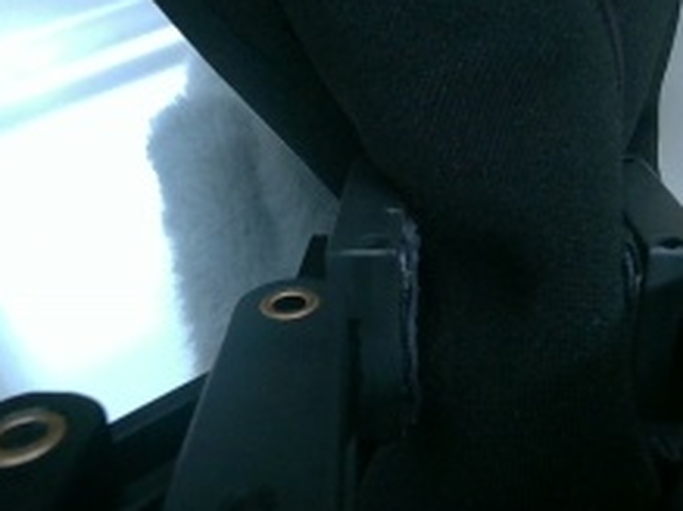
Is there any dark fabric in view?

Yes, there is dark fabric between the gripper's jaws.

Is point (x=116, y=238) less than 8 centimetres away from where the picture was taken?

no

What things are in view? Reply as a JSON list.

["dark fabric", "black gripper parts", "brass-coloured rings", "grey fuzzy material", "bright white surface"]

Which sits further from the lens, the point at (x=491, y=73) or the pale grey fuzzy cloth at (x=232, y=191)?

the pale grey fuzzy cloth

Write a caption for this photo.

A black gripper holds dark fabric, with grey fuzzy material on a bright surface behind it.

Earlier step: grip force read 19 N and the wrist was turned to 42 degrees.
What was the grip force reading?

19 N

